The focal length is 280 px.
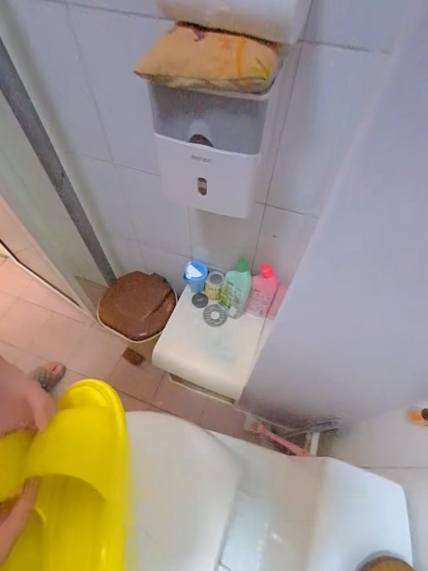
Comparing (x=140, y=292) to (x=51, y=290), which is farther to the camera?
(x=51, y=290)

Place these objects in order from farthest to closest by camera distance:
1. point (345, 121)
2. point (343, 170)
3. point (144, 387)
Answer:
point (144, 387) → point (343, 170) → point (345, 121)

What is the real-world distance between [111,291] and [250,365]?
545mm

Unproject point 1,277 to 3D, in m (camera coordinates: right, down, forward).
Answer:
(-0.990, -0.039, 1.324)

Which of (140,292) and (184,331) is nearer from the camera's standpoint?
(184,331)

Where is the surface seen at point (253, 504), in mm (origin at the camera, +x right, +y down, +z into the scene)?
(90, 495, 644)

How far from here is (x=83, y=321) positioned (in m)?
1.257

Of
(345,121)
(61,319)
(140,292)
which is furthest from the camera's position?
(61,319)

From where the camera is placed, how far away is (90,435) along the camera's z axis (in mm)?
360

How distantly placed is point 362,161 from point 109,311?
0.839 metres

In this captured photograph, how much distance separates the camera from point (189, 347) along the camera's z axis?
0.897 m

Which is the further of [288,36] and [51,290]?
[51,290]

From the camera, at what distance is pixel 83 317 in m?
1.257

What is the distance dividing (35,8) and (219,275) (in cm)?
70.3

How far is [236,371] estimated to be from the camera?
2.770 feet

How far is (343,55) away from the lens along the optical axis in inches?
16.69

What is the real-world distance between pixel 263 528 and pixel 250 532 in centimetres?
3.1

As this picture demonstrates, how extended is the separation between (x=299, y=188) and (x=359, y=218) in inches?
7.34

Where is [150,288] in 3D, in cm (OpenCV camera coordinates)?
(-23.2, 1.2, 103.2)

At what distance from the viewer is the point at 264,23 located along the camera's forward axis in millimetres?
305

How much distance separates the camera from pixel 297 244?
0.764m

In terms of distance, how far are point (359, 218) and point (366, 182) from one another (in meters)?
0.095

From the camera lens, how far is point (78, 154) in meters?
0.731
